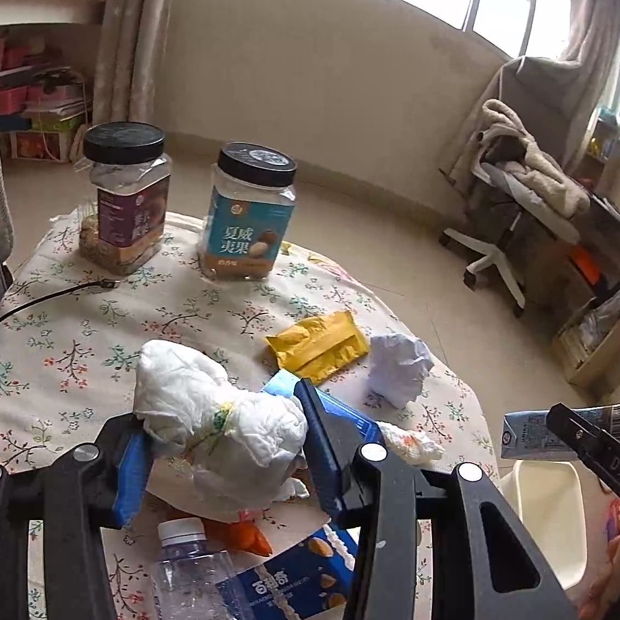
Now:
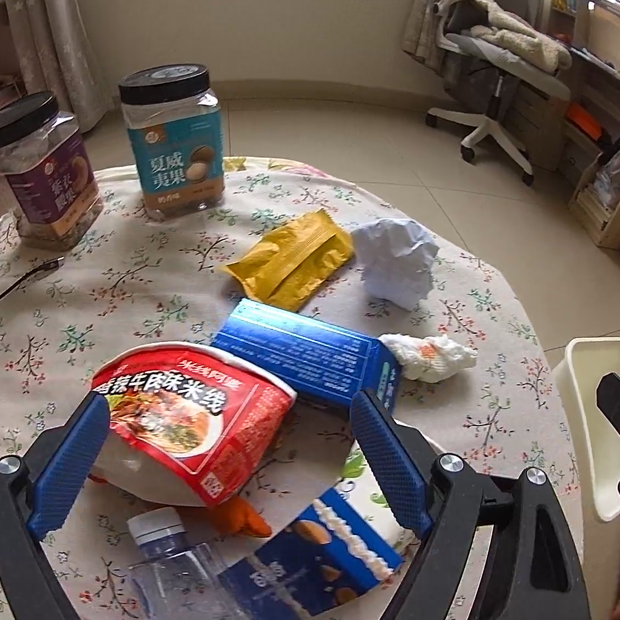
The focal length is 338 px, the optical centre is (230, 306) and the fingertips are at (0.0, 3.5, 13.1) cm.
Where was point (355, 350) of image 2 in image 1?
[359, 428]
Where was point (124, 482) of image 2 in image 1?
[161, 490]
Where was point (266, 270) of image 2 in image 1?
[296, 349]
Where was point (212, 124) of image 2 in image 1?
[286, 215]
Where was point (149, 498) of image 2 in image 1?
[181, 507]
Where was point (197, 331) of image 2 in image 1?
[233, 383]
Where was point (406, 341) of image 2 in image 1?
[394, 429]
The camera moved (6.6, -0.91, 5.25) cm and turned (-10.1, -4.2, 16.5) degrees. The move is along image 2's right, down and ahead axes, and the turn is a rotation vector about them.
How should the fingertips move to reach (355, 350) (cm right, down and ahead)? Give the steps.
Match in image 1: (359, 428)
Lens distortion: too large to triangulate
Depth: about 21.1 cm
Right of the camera: about 8.3 cm
Down from the camera: about 2.9 cm
Offset = (right, down, depth) - fingertips = (8.3, 2.9, 21.1) - (0.0, 3.5, 13.1) = (8.3, -0.6, 8.0) cm
Would the fingertips close on that exact spot? no
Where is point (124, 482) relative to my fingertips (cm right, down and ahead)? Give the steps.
Match in image 1: (161, 490)
Lens distortion: too large to triangulate
Depth: about 16.5 cm
Right of the camera: about -5.9 cm
Down from the camera: about 9.9 cm
Offset = (right, down, depth) - fingertips = (-5.9, 9.9, 16.5) - (0.0, 3.5, 13.1) = (-5.9, 6.4, 3.4) cm
Would the fingertips close on that exact spot? no
